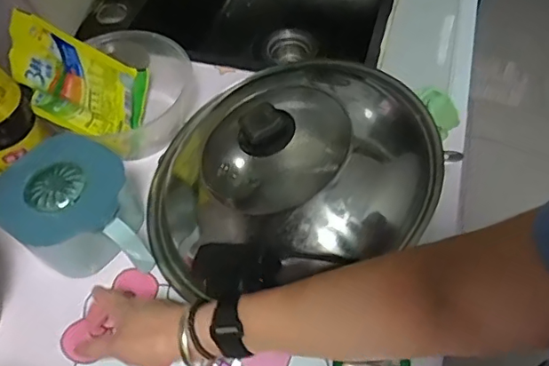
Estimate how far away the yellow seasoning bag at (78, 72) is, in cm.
59.2
